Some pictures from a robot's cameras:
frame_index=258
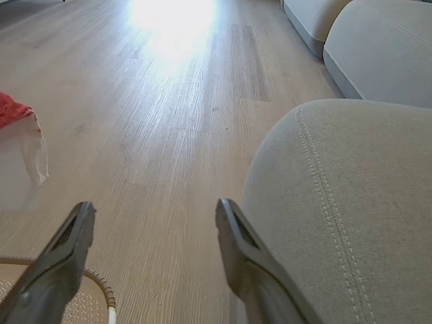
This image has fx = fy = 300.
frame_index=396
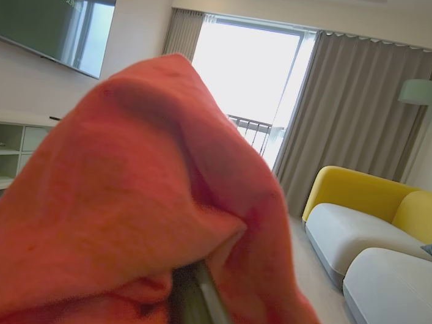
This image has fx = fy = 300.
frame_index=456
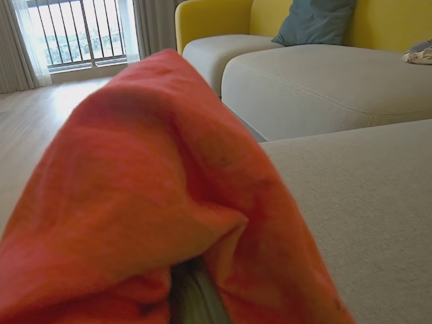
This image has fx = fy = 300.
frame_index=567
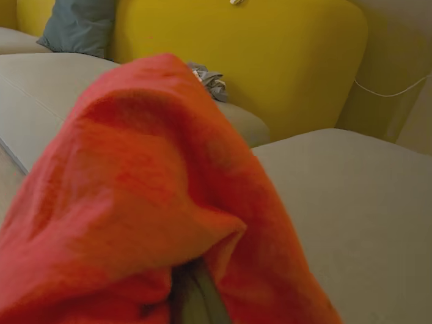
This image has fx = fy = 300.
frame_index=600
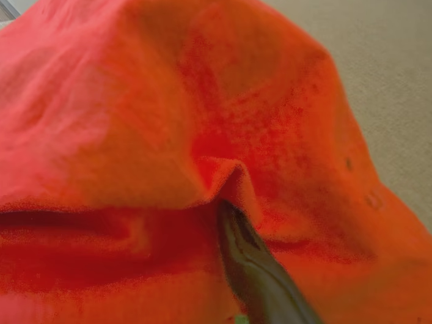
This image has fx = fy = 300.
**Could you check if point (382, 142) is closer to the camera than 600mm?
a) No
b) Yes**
b)

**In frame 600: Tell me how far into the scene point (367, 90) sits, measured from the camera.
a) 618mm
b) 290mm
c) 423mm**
b)

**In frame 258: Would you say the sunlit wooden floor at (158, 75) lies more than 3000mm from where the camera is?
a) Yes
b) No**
b)

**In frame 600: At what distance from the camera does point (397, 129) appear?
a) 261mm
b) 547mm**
a)

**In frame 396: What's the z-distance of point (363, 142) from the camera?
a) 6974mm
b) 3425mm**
b)

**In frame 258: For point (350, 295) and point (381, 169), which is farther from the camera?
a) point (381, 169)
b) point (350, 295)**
a)

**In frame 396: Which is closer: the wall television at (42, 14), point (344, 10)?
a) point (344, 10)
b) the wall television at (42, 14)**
b)

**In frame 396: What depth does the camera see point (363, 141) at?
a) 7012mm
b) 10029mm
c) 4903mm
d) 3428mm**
d)

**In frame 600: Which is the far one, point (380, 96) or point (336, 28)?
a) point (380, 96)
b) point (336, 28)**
b)

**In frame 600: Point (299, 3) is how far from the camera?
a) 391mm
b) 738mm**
a)

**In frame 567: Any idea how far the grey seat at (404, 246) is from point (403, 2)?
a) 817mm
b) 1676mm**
a)

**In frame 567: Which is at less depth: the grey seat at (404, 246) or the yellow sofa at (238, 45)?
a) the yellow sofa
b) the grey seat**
b)

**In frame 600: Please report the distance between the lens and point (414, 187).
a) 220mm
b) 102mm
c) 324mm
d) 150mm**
a)

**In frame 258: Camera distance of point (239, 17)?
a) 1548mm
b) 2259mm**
b)

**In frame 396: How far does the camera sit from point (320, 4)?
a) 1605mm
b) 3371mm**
b)

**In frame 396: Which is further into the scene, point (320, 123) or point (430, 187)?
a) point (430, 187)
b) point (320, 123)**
b)

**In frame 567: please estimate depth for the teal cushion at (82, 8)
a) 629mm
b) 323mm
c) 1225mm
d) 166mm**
c)

